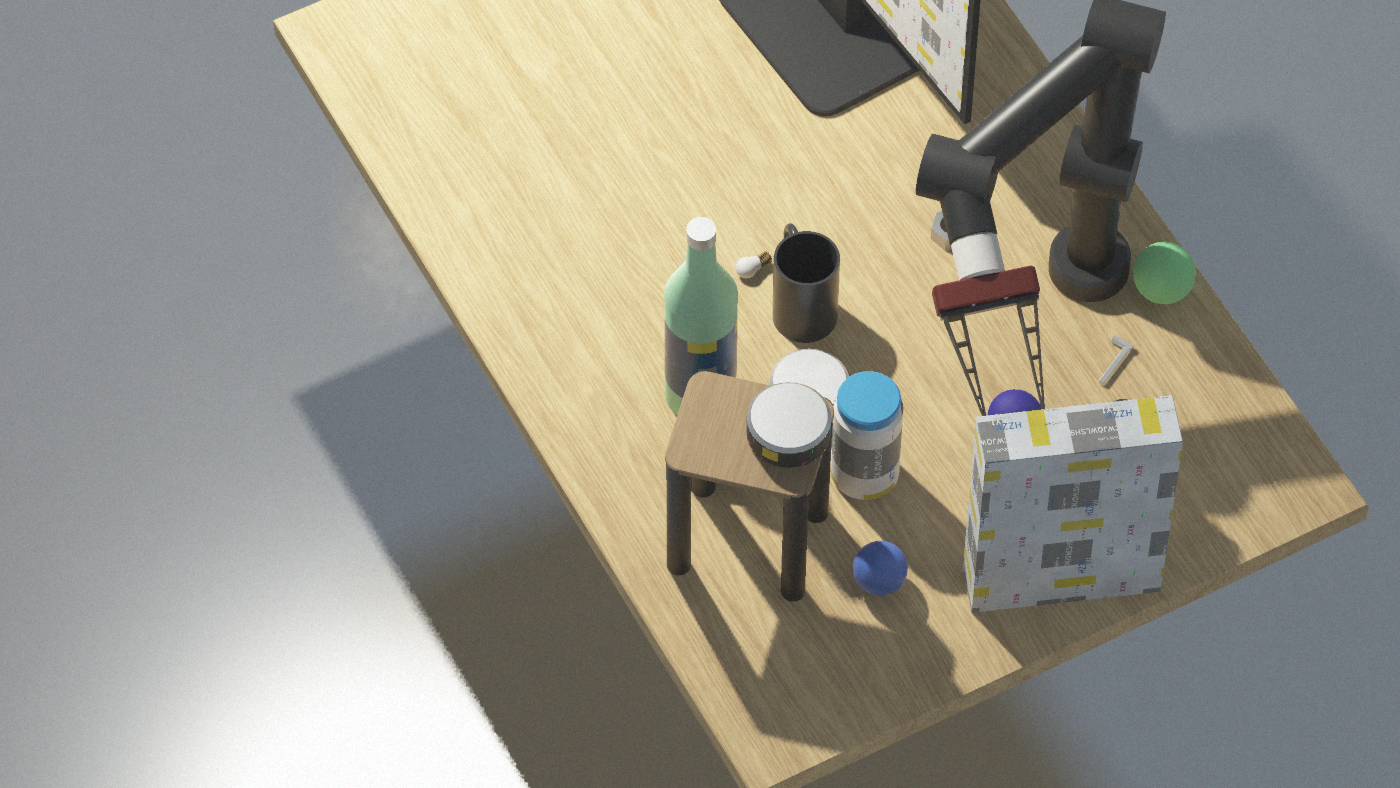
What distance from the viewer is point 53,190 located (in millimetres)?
6299

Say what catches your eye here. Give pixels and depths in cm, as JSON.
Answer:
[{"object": "box", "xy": [1071, 503], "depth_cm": 507.2}, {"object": "bulb", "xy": [752, 264], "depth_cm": 544.1}]

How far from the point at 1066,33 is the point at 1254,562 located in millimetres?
1333

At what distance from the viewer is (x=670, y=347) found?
5265 mm

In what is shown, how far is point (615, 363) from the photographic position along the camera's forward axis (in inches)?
212.43

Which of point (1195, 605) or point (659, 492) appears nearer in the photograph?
point (659, 492)

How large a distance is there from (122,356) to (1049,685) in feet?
3.936

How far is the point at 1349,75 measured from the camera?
6.402 meters

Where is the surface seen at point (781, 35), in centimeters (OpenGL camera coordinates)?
(9.0, 39.7, -562.4)

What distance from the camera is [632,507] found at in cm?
529.7

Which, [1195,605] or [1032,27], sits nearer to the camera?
[1195,605]

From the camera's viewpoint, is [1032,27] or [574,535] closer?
[574,535]

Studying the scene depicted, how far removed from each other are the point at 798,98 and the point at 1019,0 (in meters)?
0.947

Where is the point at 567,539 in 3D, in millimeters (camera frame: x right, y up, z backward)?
(-157, -173, -6021)

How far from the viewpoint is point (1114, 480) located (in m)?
5.046

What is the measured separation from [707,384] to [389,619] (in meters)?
0.943

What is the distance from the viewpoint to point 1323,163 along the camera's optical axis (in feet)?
20.756

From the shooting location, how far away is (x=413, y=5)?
5658mm
